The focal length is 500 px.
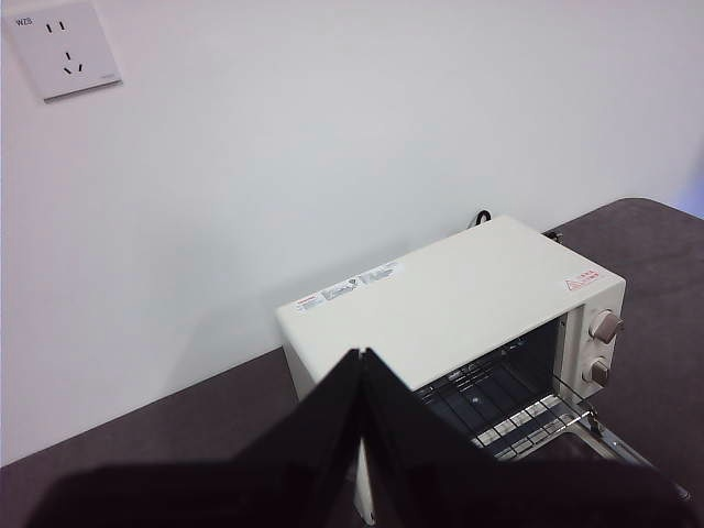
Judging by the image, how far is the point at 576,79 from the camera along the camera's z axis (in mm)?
899

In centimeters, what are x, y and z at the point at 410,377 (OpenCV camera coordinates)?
(5.0, 11.1, 49.1)

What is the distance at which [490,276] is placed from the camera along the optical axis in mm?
606

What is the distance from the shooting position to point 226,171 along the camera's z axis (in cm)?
68.3

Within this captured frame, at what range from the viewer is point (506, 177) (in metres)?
0.929

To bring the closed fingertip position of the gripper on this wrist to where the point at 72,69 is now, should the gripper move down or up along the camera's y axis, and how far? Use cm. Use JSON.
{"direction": "up", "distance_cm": 24.0}

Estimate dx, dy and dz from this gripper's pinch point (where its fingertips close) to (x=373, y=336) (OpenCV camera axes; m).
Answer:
(0.014, 0.049, 0.427)

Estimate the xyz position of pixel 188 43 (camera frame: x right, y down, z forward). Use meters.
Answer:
(-0.201, -0.259, 0.588)

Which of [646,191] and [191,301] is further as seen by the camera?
[646,191]

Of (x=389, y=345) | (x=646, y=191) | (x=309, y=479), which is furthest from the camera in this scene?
(x=646, y=191)

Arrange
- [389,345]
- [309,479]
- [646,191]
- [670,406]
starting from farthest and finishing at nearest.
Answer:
[646,191]
[670,406]
[389,345]
[309,479]

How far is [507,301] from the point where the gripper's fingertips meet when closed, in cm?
46.9

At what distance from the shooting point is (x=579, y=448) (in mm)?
630

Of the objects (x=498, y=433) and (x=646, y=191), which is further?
(x=646, y=191)

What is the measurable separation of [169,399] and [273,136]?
0.455 meters

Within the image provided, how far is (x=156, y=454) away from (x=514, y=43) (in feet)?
2.729

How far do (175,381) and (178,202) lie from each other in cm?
31.4

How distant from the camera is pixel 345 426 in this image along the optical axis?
3.76 inches

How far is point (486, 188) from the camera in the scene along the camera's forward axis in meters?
0.921

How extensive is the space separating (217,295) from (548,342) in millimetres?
481

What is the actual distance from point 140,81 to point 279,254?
0.312 meters

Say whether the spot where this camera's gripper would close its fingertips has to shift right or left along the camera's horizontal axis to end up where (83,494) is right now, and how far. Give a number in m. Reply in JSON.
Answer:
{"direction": "left", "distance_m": 0.030}

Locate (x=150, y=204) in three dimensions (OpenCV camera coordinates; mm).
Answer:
(-276, -80, 659)

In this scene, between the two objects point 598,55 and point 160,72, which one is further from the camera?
point 598,55

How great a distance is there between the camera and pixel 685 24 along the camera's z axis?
0.967 meters

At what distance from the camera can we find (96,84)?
0.560 m

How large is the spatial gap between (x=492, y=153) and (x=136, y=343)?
0.664 meters
